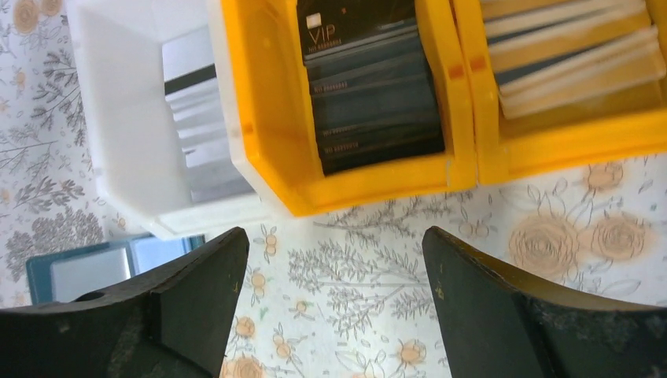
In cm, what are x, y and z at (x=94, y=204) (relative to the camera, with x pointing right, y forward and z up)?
(-24.3, 33.8, -1.2)

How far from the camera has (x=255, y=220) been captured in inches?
9.56

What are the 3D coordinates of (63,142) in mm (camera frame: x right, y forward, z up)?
(-283, 348, 53)

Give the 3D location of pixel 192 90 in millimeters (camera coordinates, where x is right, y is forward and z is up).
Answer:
(-122, 286, 86)

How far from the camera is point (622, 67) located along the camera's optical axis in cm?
19.4

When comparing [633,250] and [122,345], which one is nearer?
[122,345]

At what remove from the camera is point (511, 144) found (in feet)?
0.574

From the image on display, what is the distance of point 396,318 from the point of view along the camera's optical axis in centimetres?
25.0

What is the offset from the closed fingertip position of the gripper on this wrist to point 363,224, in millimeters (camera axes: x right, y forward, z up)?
(21, 105, -6)

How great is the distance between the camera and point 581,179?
8.30 inches

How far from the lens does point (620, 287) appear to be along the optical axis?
207mm

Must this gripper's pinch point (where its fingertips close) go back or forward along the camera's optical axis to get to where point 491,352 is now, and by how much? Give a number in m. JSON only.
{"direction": "back", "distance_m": 0.066}

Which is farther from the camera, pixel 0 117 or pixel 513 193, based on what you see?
pixel 0 117

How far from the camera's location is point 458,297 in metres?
0.107

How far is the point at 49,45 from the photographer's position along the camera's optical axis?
350 mm

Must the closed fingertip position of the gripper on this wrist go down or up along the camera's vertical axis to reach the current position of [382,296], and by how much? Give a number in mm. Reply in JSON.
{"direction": "down", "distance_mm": 59}

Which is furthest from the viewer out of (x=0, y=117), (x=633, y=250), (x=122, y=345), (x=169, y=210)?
(x=0, y=117)

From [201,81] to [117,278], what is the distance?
193 millimetres

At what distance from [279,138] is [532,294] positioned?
0.172 meters

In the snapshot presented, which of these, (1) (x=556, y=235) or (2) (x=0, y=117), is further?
(2) (x=0, y=117)

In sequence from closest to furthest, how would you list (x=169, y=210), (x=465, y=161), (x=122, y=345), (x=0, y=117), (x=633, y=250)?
(x=122, y=345) < (x=465, y=161) < (x=633, y=250) < (x=169, y=210) < (x=0, y=117)

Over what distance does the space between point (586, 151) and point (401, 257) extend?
129 mm

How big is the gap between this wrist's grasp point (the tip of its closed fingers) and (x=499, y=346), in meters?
0.082

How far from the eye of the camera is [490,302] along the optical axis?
3.31 inches

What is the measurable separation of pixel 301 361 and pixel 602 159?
0.818ft

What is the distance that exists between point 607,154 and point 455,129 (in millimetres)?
84

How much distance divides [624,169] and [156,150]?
32.7cm
